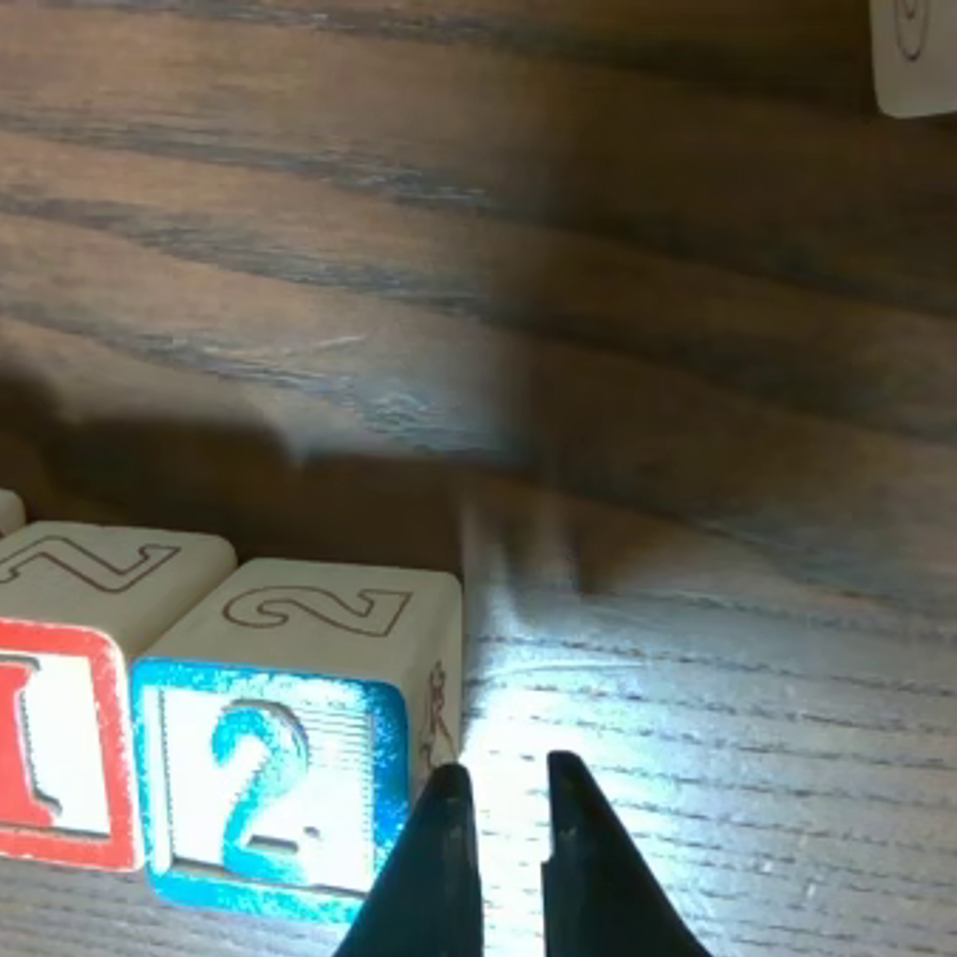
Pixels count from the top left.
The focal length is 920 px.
Robot, is the cube @ (x=9, y=638) under 4cm from your finger tips?
No.
Sideways adjustment for the block @ (x=298, y=689)? Tell me briefly.
Approximately 1.8cm left.
The block @ (x=298, y=689) relative to the end effector axis, up/down, as seen from the wrist camera? Tell me briefly.
Around 1.7cm up, I think.
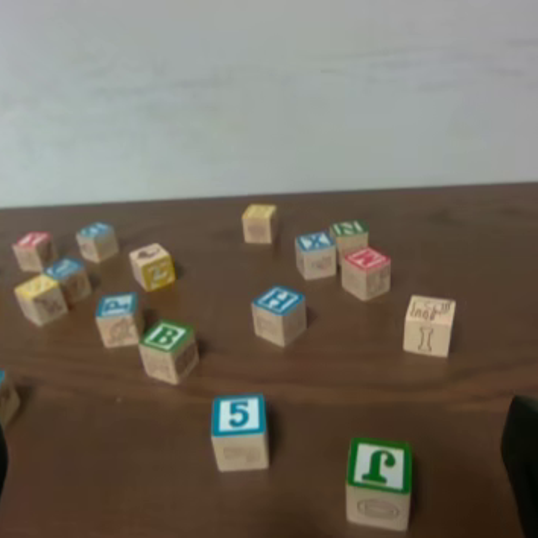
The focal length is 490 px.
Robot, is the cube @ (x=239, y=424) under 14cm from your finger tips?
No.
Sideways adjustment for the block @ (x=380, y=458)? Tell me briefly.
Approximately 6.8cm right.
The block @ (x=380, y=458) relative to the end effector axis, up/down, as seen from the wrist camera? Tell me briefly.
Around 11.5cm down, I think.
